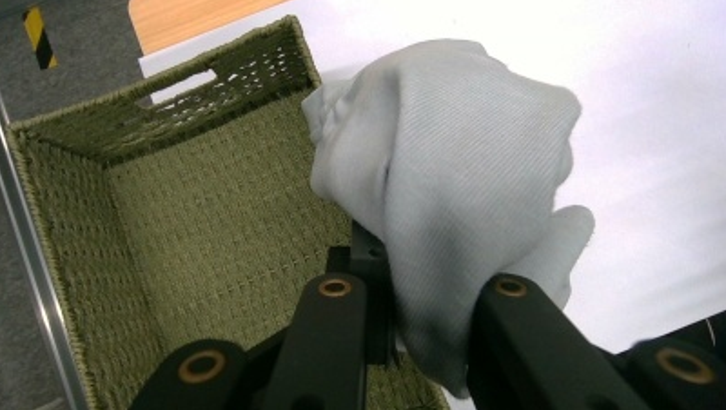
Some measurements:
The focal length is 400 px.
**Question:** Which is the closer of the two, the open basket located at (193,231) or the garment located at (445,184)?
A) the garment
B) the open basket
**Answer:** A

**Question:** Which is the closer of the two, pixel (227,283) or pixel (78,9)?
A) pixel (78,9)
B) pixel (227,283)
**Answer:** B

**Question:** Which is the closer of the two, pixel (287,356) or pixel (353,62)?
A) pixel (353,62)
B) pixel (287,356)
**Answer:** B

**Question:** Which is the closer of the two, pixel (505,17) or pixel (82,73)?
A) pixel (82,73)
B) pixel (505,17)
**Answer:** B

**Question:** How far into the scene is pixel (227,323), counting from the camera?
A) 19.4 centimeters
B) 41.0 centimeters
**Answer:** B

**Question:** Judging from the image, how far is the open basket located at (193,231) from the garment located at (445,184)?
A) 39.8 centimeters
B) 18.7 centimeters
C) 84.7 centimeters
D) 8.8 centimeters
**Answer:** A

